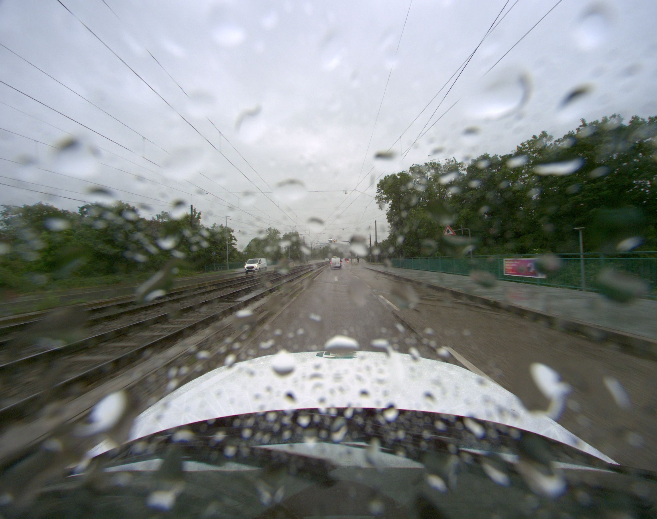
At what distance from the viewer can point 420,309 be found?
23.9ft

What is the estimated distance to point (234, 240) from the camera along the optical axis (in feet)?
159

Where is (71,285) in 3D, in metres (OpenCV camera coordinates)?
(-16.41, 1.68, 15.41)

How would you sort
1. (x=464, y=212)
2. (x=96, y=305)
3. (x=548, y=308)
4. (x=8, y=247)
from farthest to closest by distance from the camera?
(x=8, y=247), (x=464, y=212), (x=96, y=305), (x=548, y=308)

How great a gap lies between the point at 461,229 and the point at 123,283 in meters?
38.8

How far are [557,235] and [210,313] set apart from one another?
33.8 m

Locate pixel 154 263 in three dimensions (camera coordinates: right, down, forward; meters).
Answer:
(-24.10, 0.78, 33.25)

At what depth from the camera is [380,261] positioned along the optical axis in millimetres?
76144

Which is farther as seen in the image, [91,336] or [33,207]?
[33,207]

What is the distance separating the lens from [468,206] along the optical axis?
37649 millimetres

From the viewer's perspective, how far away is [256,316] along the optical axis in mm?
5977

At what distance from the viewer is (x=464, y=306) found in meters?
7.66

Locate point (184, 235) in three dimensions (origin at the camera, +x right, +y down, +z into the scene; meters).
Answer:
(-22.62, -3.41, 37.52)

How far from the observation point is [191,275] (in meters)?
27.4

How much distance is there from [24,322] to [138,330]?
14.9 feet

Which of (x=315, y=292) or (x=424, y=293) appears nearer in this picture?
(x=424, y=293)

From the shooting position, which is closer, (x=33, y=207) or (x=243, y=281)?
(x=243, y=281)

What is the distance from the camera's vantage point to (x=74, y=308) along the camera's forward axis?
8.50 m

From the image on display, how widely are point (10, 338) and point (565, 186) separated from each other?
3626 cm

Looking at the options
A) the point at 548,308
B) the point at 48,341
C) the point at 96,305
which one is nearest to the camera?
the point at 48,341

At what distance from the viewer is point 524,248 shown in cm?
3190

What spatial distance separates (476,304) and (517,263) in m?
5.48

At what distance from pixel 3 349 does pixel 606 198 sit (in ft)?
120
